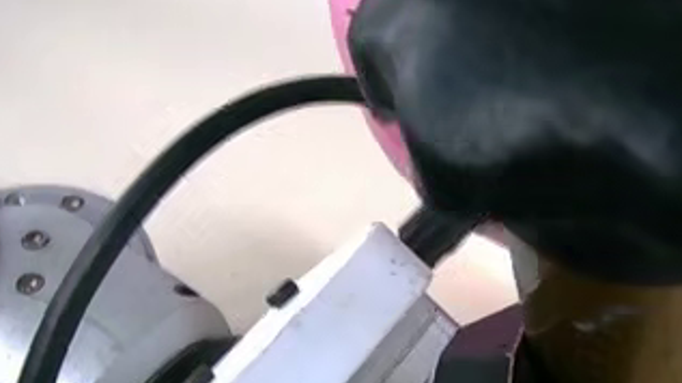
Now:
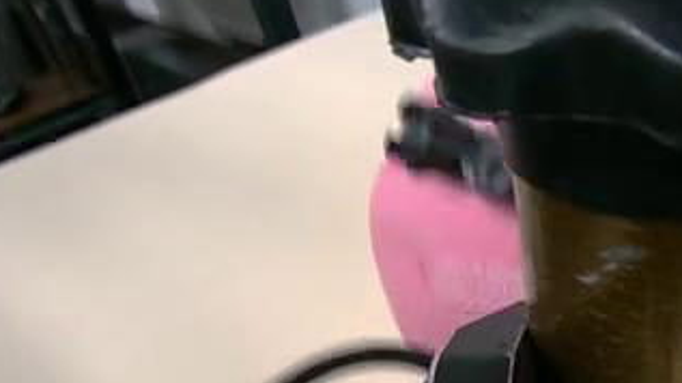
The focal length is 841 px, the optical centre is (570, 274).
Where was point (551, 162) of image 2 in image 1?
on the gripper
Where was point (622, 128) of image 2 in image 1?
on the gripper
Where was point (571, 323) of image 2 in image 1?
on the gripper
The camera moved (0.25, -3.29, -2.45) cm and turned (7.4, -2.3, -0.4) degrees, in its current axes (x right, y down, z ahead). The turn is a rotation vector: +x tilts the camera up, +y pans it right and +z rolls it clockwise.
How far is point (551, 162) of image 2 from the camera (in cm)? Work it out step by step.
Same point in image 1: it moves with the camera, so can't triangulate
Depth by eye ≈ 6.9 cm
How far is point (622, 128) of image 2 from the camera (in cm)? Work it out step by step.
Same point in image 1: it moves with the camera, so can't triangulate
Depth by eye ≈ 6.4 cm
